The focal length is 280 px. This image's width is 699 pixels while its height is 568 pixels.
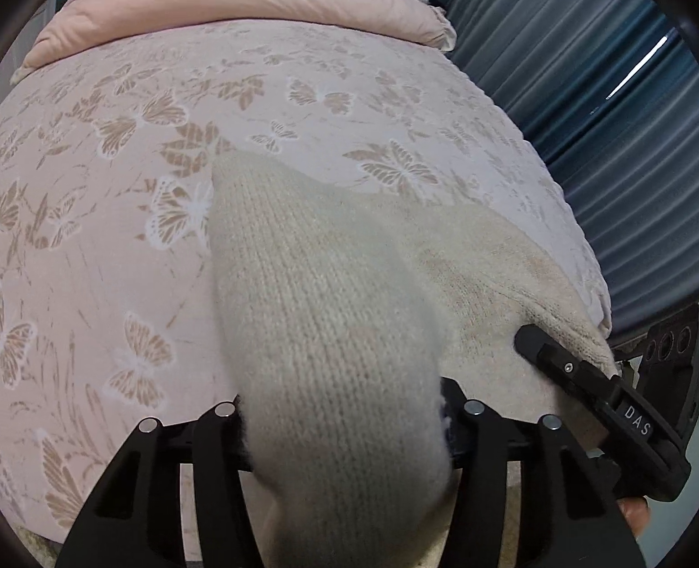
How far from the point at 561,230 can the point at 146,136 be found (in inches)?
33.53

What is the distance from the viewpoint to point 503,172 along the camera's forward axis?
1.725ft

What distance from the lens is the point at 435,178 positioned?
394 mm

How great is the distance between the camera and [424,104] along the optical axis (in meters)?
0.532

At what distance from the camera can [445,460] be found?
0.069 metres

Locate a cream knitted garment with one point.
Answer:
(330, 305)

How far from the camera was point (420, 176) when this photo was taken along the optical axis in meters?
0.379

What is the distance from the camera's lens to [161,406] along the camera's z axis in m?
0.157

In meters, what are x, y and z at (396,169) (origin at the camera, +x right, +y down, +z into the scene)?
(0.066, -0.161, 0.364)

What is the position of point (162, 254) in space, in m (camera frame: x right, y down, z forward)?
(-0.165, -0.026, 0.204)

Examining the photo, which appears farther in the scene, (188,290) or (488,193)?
(488,193)

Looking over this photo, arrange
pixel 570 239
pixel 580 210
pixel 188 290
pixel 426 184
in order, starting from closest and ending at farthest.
pixel 188 290 < pixel 426 184 < pixel 570 239 < pixel 580 210

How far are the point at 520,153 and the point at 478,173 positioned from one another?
0.366 metres

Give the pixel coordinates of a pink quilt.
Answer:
[258, 13]

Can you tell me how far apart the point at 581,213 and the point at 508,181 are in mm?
878

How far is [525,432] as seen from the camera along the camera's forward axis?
0.069 metres

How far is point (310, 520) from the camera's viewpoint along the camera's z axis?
5.8 centimetres

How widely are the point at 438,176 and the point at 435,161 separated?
0.135 ft

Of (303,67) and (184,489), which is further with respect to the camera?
(303,67)
